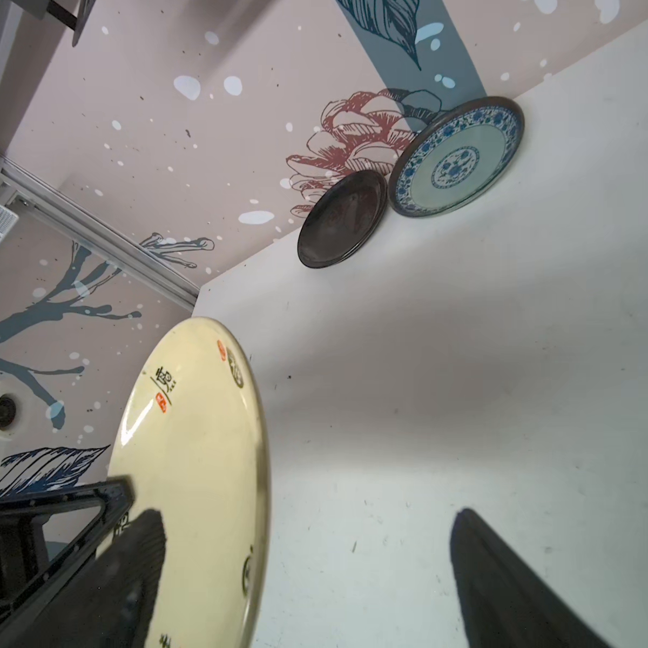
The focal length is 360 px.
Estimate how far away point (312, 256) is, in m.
0.505
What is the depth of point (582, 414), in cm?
23.0
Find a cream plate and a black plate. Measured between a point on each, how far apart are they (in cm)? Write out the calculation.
Cream plate: at (189, 451), depth ≈ 18.0 cm
Black plate: at (344, 217), depth ≈ 50.7 cm
Difference across the image ≈ 22.2 cm
Depth difference = 50.7 - 18.0 = 32.7 cm
Straight-line distance = √(difference across the image² + depth difference²) = √(22.2² + 32.7²) = 39.5 cm
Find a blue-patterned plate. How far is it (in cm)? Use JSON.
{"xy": [459, 154], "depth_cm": 41.1}
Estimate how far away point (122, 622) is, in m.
0.077
